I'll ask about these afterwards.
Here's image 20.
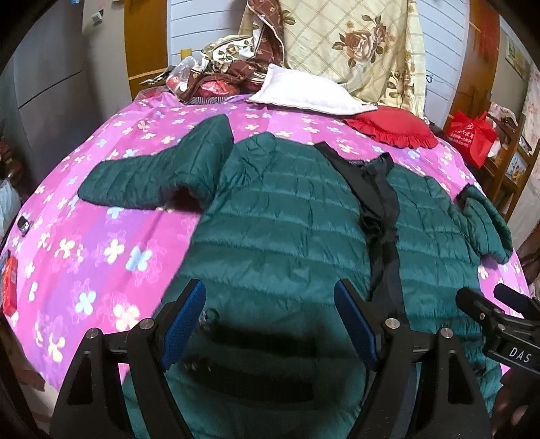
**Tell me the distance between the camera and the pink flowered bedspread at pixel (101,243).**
23.9 cm

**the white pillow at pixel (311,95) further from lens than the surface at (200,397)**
Yes

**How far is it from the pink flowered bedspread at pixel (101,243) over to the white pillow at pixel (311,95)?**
71.3 cm

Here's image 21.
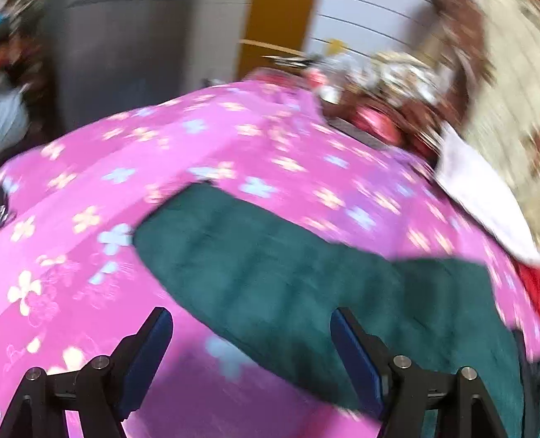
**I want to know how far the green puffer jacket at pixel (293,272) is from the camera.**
21.6 cm

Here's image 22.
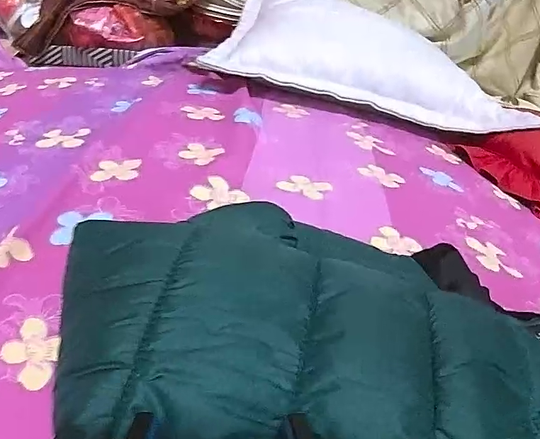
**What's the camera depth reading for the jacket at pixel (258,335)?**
13.6 cm

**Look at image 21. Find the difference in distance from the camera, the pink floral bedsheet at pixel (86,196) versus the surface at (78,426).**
16.0 cm

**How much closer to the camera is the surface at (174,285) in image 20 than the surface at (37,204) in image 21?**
3.6 cm

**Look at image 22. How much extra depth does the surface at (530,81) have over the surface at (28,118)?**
36.6 cm

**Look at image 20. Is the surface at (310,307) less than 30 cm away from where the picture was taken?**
Yes

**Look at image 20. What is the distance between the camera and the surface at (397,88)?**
69.7 cm

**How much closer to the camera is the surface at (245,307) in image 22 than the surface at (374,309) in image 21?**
4.1 cm

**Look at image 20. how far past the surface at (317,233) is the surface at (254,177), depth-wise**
6.6 cm

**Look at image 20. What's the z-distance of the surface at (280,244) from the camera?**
22.7 cm

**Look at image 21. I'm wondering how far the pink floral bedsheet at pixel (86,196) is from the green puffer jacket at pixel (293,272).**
25.7 cm

